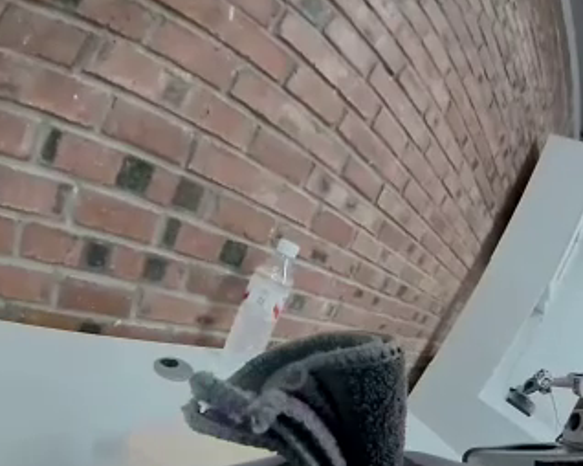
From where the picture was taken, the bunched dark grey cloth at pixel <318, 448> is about 5.8 cm away.
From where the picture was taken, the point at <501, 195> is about 97.7 cm away.
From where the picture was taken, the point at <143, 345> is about 39.2 cm away.
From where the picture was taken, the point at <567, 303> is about 135.1 cm away.
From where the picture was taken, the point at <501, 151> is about 86.7 cm away.
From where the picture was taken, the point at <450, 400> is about 82.2 cm away.
